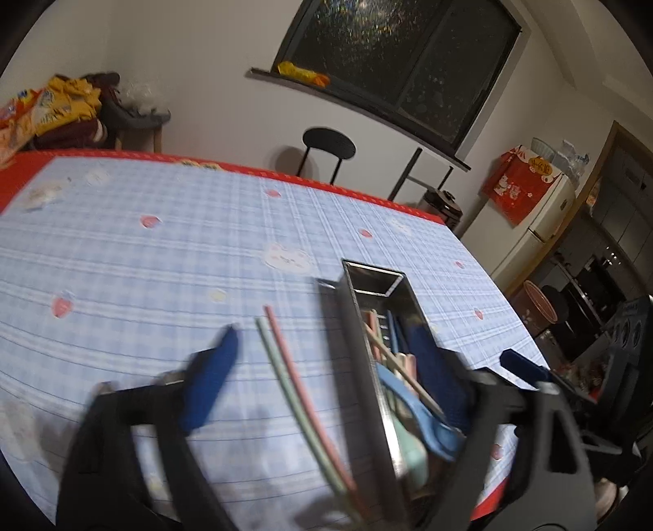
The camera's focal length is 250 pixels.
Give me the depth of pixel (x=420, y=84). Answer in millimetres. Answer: 1180 mm
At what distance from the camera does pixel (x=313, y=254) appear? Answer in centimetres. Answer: 34.8 cm
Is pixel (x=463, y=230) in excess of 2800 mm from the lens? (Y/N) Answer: N
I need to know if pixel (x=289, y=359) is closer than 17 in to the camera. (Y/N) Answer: Y
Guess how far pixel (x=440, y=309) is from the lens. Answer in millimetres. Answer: 375 mm
